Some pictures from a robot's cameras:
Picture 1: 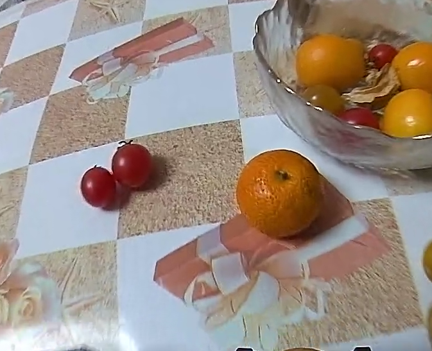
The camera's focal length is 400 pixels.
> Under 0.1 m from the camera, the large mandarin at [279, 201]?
No
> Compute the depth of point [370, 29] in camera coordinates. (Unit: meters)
0.227 m
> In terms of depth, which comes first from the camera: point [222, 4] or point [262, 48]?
Point [262, 48]
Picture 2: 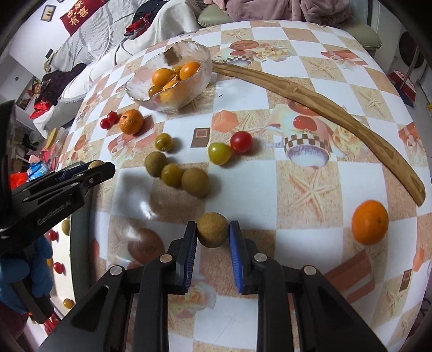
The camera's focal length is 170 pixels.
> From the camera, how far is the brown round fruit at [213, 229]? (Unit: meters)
0.113 m
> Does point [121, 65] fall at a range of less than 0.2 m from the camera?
No
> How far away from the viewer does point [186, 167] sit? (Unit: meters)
0.172 m
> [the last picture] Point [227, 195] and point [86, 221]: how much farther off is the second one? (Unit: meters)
0.043 m
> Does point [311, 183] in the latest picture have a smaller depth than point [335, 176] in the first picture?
Yes
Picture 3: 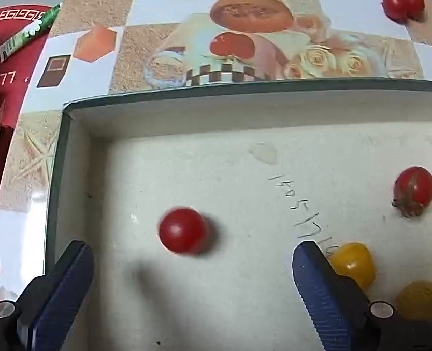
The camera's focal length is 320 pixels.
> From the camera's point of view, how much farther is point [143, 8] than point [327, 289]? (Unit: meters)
0.106 m
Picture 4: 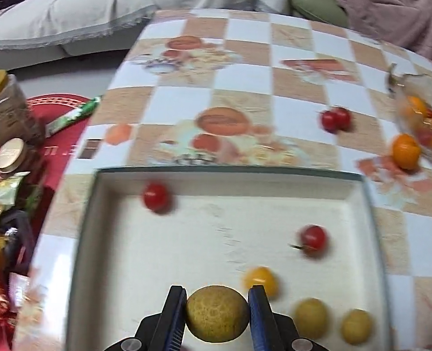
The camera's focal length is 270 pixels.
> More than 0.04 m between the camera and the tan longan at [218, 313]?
Yes
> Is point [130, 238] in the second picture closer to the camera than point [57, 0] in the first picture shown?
Yes
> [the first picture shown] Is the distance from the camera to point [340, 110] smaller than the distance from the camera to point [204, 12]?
Yes
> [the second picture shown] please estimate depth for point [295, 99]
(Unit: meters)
0.152 m
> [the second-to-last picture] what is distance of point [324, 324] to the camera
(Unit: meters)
0.082 m
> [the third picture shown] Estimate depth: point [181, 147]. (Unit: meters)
0.156 m
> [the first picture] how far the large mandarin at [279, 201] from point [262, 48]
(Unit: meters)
0.077 m
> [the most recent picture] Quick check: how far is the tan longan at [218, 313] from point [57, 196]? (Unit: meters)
0.197 m
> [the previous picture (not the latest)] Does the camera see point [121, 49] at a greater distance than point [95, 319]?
Yes
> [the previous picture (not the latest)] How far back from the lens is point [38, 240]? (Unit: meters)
0.146 m
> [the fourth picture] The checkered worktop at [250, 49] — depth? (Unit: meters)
0.351 m
